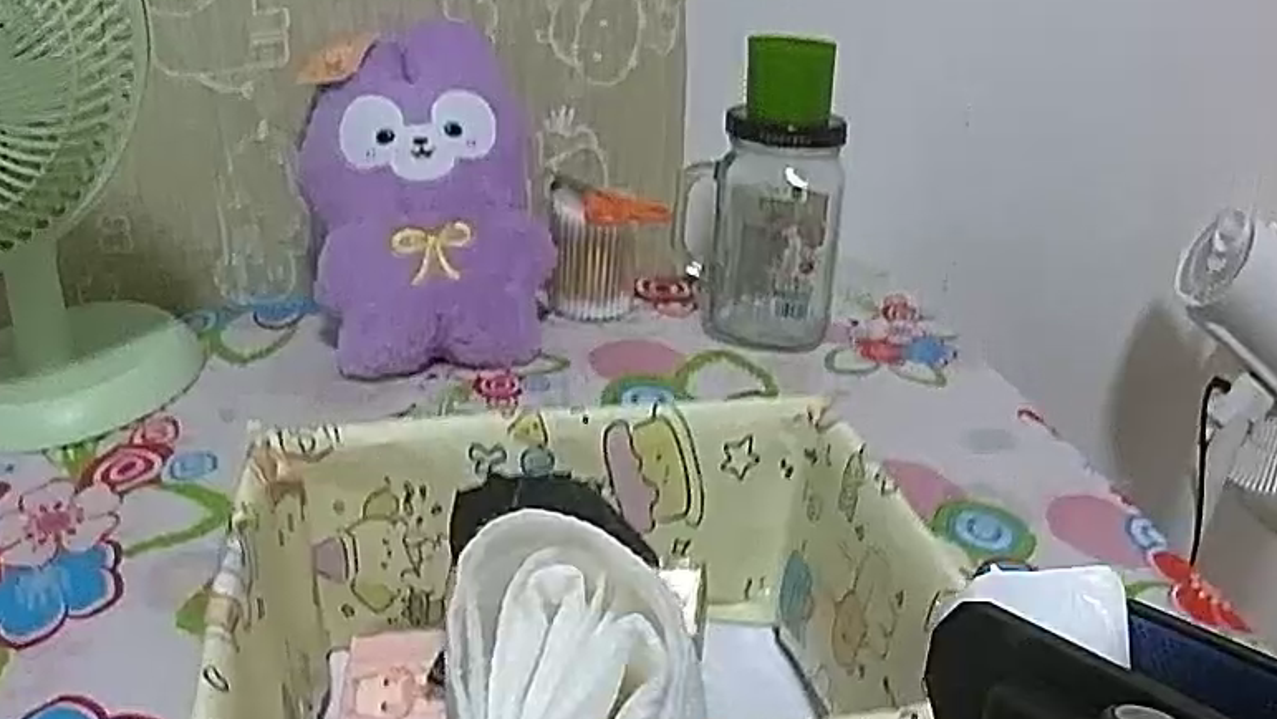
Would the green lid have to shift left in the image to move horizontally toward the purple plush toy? yes
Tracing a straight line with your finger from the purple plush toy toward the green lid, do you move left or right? right
